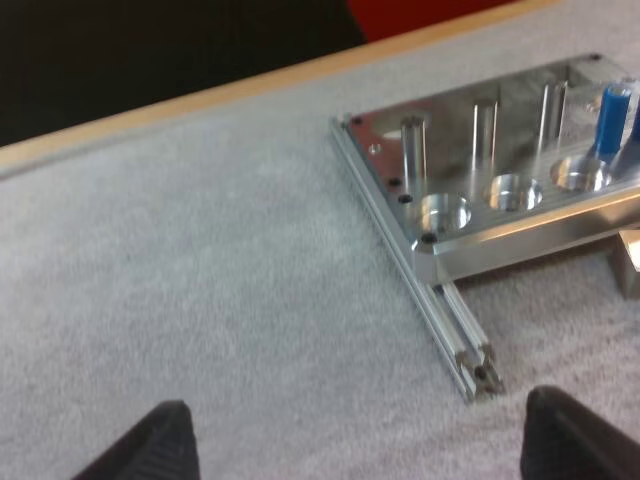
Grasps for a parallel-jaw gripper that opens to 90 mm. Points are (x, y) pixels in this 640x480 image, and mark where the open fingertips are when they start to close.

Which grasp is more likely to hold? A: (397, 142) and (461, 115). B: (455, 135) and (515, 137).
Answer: B

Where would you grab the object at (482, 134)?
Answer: [[448, 153], [512, 123]]

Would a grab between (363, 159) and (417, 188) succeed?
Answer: No

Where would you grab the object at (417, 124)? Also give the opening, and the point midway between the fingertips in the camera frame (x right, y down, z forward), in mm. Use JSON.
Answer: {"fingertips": [[395, 148], [431, 165]], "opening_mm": 35, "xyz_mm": [59, -69, 448]}

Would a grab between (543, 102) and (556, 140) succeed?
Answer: Yes

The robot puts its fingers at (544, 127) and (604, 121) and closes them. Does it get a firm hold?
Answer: No

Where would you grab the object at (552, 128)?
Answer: [[520, 121], [580, 117]]

